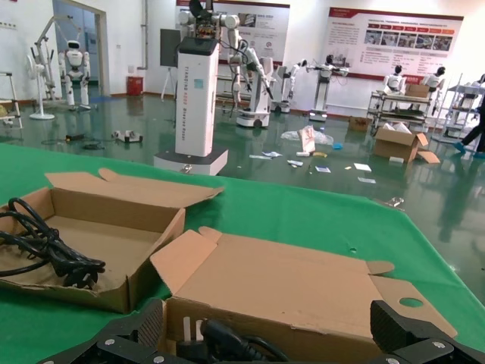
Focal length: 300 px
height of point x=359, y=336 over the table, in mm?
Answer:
It's 51 millimeters up.
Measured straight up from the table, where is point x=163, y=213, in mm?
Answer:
Its height is 36 millimeters.
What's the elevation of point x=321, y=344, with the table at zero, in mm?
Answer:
Its height is 39 millimeters.
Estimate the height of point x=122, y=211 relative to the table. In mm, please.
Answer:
It's 26 millimeters up.
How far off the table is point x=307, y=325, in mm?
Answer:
It's 49 millimeters up.
